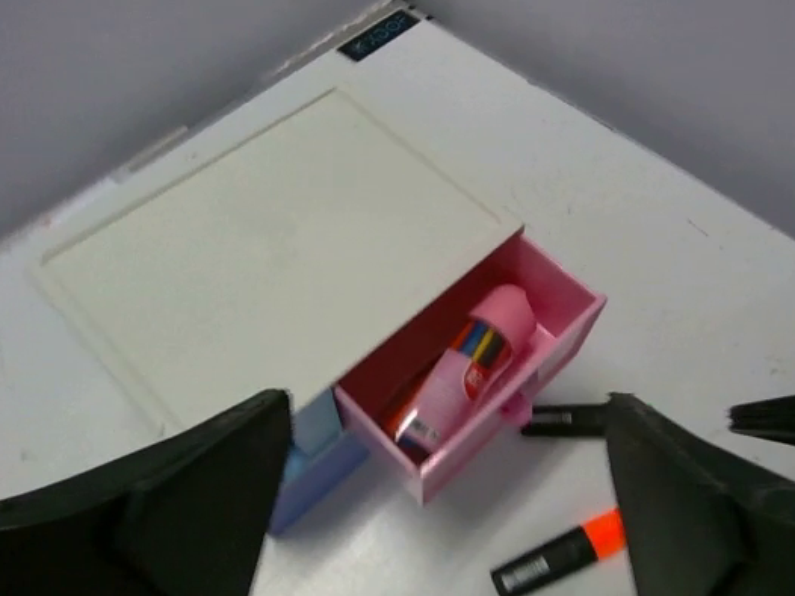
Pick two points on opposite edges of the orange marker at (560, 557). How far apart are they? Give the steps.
Real size ≈ 2.5 cm
Edges: (552, 540), (569, 574)
Size in pixels = √((569 - 552)² + (574 - 540)²) = 38 px
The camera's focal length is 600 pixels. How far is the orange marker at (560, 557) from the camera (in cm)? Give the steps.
Distance = focal length × real size / size in pixels = 600 × 2.5 / 38 = 39.5 cm
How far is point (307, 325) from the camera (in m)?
0.32
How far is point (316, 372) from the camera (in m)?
0.31
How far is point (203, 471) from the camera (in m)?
0.10
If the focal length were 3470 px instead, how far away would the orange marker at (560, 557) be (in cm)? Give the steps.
Distance = focal length × real size / size in pixels = 3470 × 2.5 / 38 = 228.3 cm
